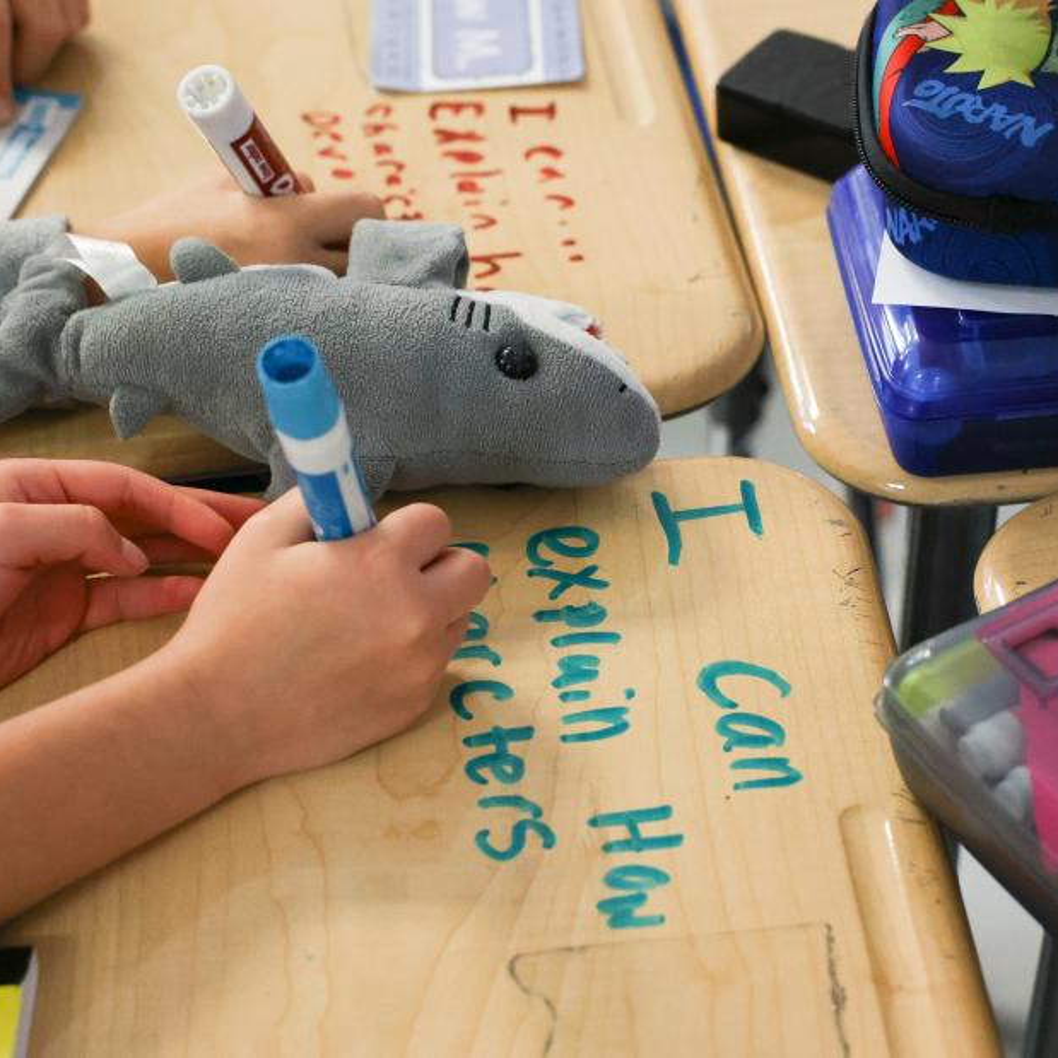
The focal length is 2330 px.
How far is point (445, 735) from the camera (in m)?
0.600
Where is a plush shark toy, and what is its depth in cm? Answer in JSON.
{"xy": [370, 344], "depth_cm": 62.8}
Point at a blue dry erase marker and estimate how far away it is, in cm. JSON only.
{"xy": [315, 436], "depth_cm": 53.8}
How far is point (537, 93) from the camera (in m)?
0.816
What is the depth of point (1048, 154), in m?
0.622
